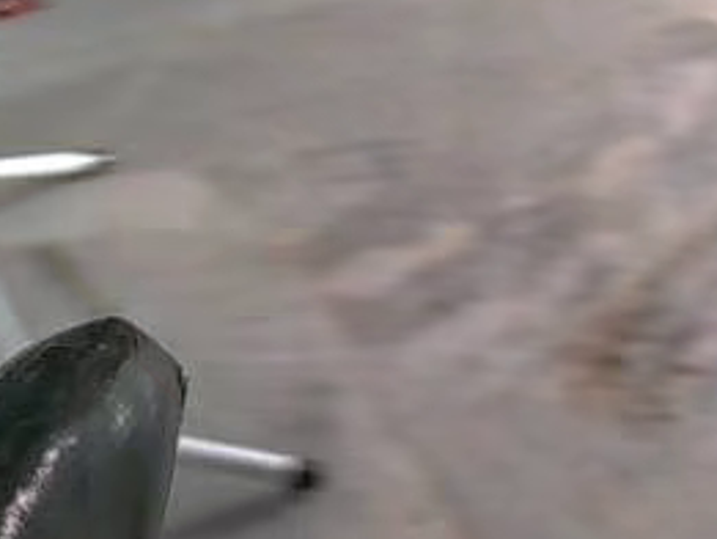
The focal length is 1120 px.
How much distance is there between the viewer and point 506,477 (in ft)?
3.068

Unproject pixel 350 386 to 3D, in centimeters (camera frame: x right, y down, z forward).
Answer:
(-0.8, 10.9, 102.7)

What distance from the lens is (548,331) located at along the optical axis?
1.068 meters

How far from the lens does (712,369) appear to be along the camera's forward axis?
1017 millimetres

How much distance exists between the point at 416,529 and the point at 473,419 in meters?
0.127

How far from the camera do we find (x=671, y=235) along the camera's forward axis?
1.171 meters

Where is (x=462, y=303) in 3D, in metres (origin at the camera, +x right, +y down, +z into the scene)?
(0.103, 0.035, 1.105)

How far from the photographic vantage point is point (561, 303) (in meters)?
1.098

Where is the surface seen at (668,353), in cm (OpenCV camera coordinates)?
(29.3, 8.0, 103.6)

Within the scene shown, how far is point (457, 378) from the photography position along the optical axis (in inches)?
40.37

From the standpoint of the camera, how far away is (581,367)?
3.377ft

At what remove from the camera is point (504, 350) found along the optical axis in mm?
1051

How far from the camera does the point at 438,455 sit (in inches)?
37.72
